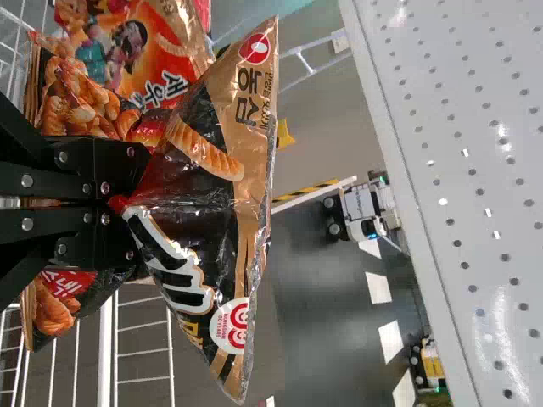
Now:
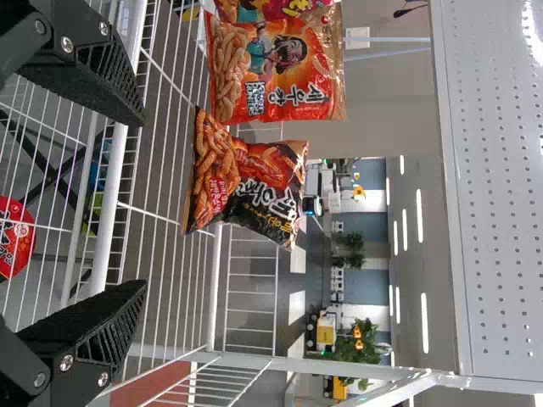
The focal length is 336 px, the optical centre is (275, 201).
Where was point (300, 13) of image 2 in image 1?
out of view
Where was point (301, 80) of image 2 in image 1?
[153, 72]
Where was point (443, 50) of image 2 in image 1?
out of view
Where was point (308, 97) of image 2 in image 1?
[168, 91]
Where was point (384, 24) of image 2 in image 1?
hidden
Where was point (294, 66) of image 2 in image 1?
[140, 57]
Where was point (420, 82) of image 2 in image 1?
hidden
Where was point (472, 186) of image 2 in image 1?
[426, 139]
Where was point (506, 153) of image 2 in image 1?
[474, 64]
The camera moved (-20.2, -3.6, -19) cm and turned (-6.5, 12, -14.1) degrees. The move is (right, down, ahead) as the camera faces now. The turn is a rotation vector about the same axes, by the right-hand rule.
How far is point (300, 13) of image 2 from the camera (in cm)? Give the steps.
Same point in image 1: out of view, so can't triangulate
Depth ~ 51.3 cm
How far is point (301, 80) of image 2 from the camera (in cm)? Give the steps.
Same point in image 1: (153, 72)
Lens distortion: small
Corrected for the turn = (153, 72) rotated by (6.5, -12, 14.1) degrees = (103, -30)
Disparity in x = 103 - 301 = -198 px
Pixels from centre = 103 - 275 = -172 px
Depth = (focal length * move right - pixels from centre * move ahead) / disparity = (336 * (-20.2) - (-172) * (-19)) / (-198) = (-6787.2 - 3268) / (-198) = -10055.2 / (-198) = 50.8 cm
